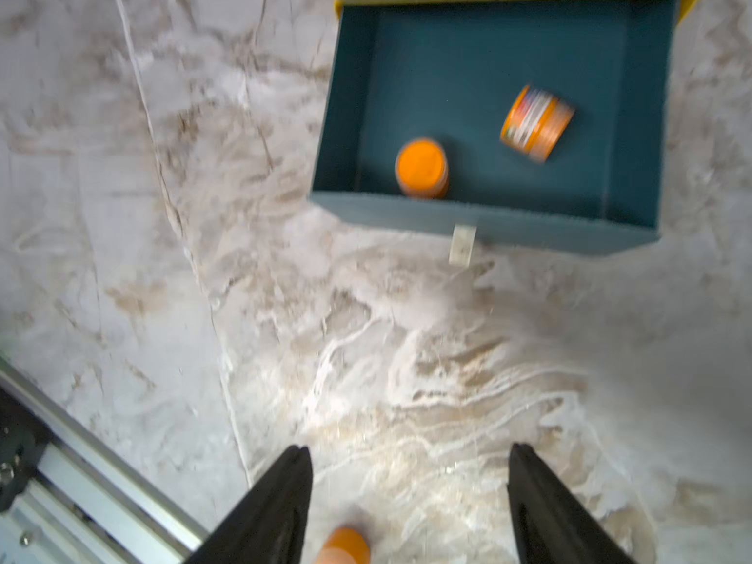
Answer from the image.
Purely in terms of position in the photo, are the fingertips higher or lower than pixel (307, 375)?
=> Lower
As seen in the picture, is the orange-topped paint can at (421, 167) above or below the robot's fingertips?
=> Above
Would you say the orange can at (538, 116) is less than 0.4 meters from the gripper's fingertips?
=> Yes
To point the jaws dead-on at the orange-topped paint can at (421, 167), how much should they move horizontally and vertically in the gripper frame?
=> Right: 0.006 meters and up: 0.051 meters
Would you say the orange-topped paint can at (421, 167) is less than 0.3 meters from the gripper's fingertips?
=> Yes
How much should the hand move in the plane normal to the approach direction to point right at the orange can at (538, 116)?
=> Right: 0.079 meters and up: 0.079 meters
